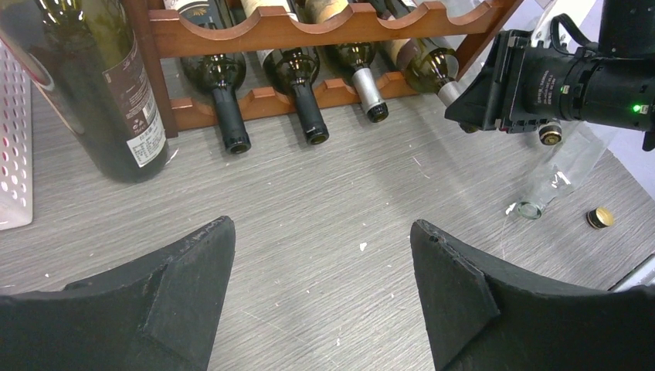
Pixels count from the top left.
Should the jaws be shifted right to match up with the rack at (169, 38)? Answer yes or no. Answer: no
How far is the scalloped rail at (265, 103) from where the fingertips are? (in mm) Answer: Around 292 mm, I'd say.
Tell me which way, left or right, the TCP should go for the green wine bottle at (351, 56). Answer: My answer: right.
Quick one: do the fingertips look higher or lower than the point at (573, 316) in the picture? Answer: In the picture, the fingertips appear higher than the point at (573, 316).
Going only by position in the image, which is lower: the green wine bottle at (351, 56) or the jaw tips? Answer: The jaw tips are lower in the image.
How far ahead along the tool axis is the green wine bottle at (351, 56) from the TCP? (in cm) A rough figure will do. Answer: 34 cm.
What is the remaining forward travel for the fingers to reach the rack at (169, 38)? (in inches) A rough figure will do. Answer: 8 in.
